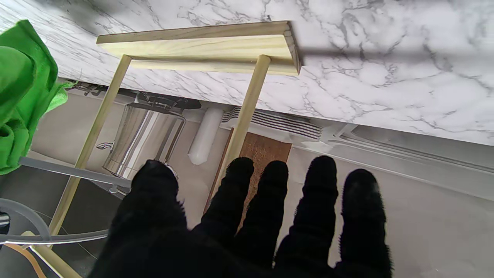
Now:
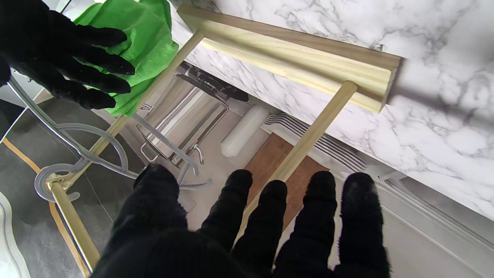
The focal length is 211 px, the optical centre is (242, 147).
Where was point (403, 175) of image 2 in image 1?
[352, 125]
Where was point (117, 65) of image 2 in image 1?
moved
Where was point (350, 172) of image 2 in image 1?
[309, 138]
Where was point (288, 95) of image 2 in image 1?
[229, 87]
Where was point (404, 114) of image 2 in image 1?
[319, 69]
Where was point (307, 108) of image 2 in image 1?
hidden
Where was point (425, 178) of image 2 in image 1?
[368, 119]
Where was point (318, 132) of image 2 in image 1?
[250, 107]
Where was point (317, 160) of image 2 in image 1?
[278, 139]
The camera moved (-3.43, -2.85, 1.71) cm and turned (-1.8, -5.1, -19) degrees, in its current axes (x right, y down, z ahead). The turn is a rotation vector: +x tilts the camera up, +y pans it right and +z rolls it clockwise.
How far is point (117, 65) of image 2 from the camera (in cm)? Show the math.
In image 1: it moved, so can't triangulate
Depth by eye ~ 26.2 cm
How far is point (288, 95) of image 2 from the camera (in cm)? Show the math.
In image 1: (229, 87)
Lens distortion: small
With the camera's turn undone = (229, 87) rotated by (1.8, 5.1, 19) degrees = (269, 82)
Shift in x = 269 - 288 = -19 px
Pixels from centre = 269 - 242 = 27 px
Depth = (focal length * move right - pixels from centre * move ahead) / shift = (211 * (-3.43) - 27 * 1.71) / (-19) = (-723.73 - 46.17) / (-19) = -769.9 / (-19) = 40.5 cm
